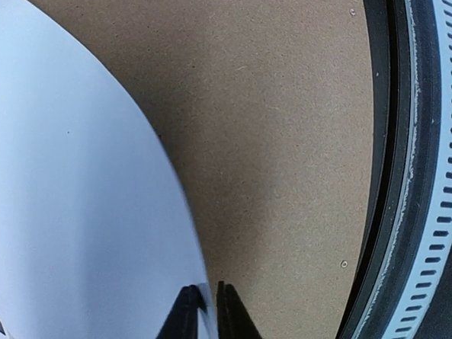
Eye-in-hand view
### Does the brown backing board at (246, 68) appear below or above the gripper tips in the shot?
Above.

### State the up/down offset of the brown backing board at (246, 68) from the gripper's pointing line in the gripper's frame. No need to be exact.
Up by 3in.

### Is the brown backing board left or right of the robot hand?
Right.

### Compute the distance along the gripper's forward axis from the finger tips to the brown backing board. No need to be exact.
Approx. 4in.

